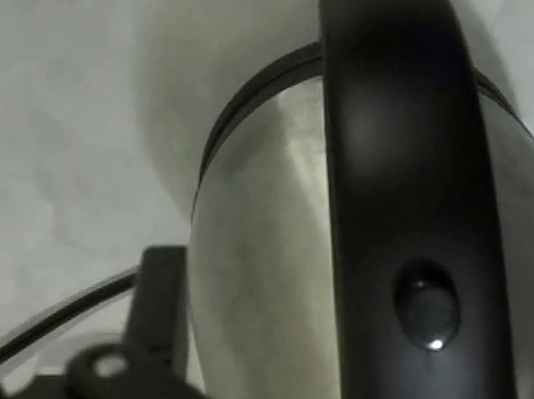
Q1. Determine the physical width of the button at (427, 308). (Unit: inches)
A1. Roughly 0.5 inches.

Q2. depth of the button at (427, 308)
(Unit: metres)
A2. Roughly 0.199 metres.

